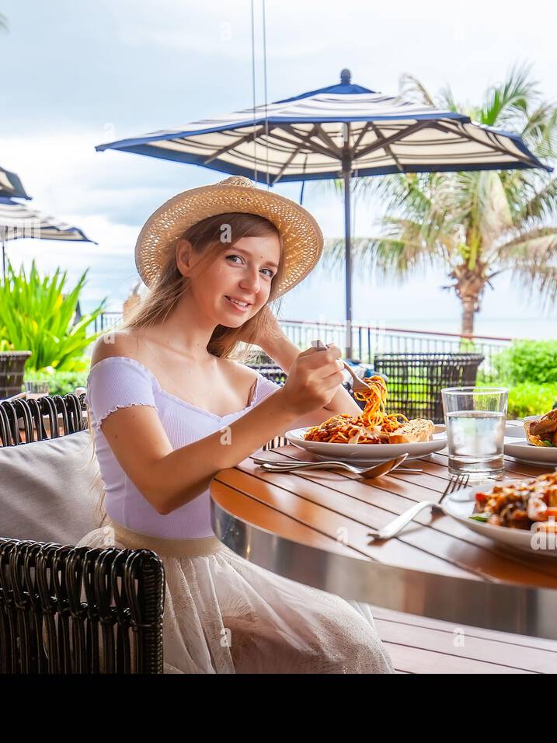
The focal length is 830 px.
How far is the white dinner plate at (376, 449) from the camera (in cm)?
149.4
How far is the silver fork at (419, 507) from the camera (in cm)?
98.7
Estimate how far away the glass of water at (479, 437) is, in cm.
129.5
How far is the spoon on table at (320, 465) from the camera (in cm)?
142.3
